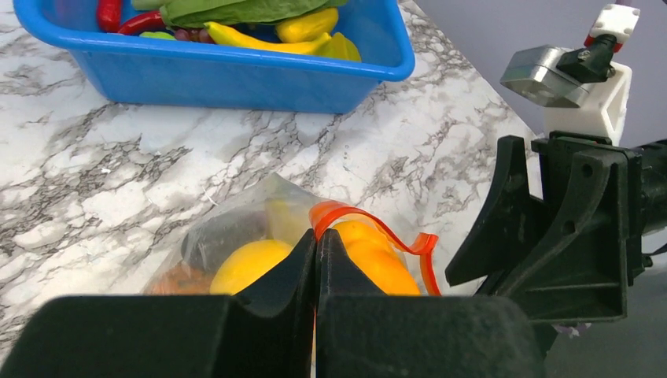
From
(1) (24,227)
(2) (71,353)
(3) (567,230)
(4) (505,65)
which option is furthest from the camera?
(4) (505,65)

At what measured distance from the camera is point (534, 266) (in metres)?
0.200

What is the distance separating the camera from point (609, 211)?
186 millimetres

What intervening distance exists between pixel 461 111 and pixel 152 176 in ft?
1.665

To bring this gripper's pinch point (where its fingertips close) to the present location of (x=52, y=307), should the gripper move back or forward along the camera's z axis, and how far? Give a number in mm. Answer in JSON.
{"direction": "back", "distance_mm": 116}

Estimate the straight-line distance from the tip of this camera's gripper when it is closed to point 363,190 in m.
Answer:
0.328

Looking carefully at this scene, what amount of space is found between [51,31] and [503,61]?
0.702 metres

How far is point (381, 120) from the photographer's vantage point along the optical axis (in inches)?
21.10

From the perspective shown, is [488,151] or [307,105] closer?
[307,105]

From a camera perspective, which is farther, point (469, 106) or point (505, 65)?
point (505, 65)

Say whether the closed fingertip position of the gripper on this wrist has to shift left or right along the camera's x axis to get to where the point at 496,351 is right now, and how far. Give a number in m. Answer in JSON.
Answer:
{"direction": "right", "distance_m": 0.022}

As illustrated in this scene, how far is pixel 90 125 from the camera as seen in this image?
380 millimetres

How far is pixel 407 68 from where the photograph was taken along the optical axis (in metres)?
0.412

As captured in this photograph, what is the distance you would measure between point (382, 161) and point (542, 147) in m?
0.278

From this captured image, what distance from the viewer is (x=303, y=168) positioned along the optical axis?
45.4 cm

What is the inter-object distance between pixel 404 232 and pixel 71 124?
1.378 feet

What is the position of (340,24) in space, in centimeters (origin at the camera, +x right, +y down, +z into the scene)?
(0.7, -27.5, 55.5)

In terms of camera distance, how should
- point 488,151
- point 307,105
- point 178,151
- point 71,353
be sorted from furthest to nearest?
1. point 488,151
2. point 307,105
3. point 178,151
4. point 71,353

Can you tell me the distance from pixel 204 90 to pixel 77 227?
0.195 metres

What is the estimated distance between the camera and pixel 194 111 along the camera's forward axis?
43.1cm

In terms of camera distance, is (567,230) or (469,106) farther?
(469,106)

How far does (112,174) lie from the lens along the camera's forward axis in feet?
1.207

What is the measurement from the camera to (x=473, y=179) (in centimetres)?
55.8

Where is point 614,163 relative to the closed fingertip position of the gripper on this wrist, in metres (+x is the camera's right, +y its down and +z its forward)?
(0.152, -0.034, 0.027)

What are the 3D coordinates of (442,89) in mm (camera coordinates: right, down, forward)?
(193, -189, 619)

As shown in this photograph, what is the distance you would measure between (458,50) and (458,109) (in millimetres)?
184

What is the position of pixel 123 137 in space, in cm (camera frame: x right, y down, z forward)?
(-24.4, -6.4, 38.8)
